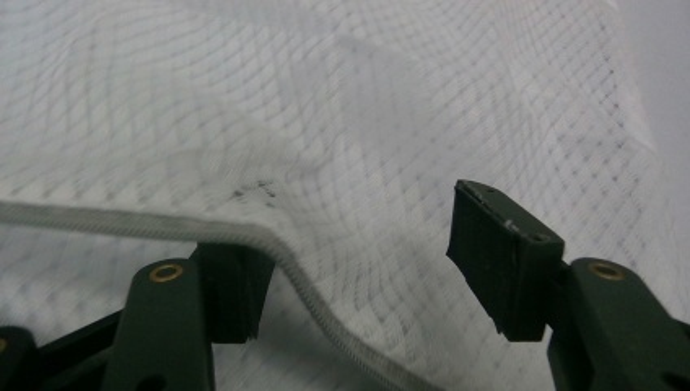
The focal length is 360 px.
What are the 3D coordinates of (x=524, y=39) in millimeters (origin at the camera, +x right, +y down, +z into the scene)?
(90, -77, 175)

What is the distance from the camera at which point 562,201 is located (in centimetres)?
14.1

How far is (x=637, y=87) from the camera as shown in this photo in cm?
17.4

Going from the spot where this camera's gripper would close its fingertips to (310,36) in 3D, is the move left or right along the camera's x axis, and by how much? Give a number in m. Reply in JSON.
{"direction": "left", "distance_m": 0.023}

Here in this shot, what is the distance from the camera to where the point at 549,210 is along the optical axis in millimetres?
138

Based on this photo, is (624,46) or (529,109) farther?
(624,46)

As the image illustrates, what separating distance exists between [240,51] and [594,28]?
185mm

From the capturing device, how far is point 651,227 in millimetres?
141

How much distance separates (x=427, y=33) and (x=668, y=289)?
0.461 ft

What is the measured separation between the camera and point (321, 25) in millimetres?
152

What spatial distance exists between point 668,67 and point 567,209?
119 mm

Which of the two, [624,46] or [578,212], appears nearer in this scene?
[578,212]

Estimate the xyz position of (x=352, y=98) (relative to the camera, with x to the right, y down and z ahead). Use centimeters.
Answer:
(0.3, -3.9, 14.4)

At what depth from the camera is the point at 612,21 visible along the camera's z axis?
0.639ft

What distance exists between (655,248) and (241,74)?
0.17 metres

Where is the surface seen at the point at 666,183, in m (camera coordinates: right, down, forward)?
(0.139, -0.005, 0.152)

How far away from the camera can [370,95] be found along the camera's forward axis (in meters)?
0.15

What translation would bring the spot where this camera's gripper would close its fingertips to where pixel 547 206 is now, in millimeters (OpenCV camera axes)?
(71, -2, 27)

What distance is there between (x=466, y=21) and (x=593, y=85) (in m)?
0.07

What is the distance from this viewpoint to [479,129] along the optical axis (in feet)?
0.48

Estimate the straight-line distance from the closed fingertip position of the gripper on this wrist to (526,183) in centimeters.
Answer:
7.2

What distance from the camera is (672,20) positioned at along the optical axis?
0.21 metres

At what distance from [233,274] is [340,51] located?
0.362ft
